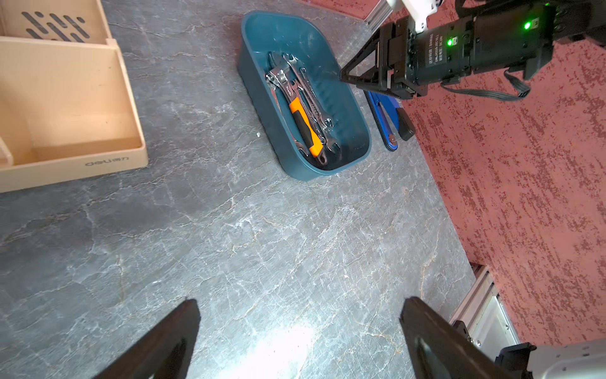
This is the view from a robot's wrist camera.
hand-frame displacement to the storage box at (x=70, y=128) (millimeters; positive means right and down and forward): (-229, -43, +151)
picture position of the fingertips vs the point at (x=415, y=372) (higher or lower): higher
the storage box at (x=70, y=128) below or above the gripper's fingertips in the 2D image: above
